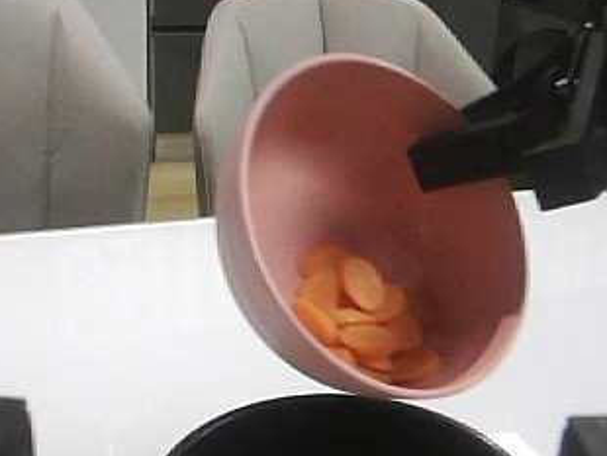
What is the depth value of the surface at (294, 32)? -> 1.39 meters
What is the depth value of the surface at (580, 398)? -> 0.66 meters
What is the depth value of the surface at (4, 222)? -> 1.30 meters
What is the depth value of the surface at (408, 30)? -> 1.43 meters
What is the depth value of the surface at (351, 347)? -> 0.36 meters
